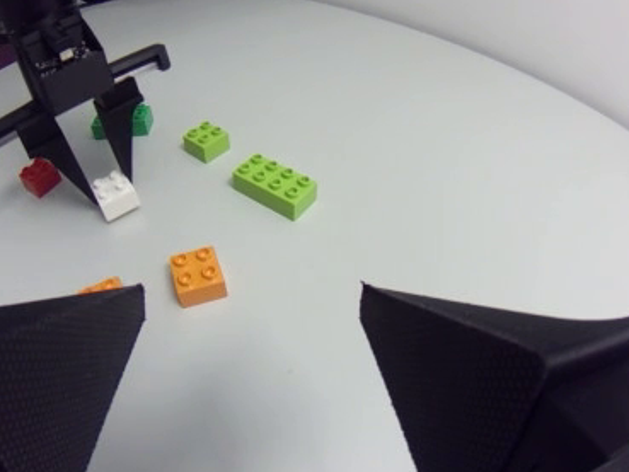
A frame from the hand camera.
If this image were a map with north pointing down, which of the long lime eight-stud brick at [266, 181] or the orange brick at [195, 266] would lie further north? the orange brick
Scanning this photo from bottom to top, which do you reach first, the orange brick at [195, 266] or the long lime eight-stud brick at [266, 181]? the orange brick
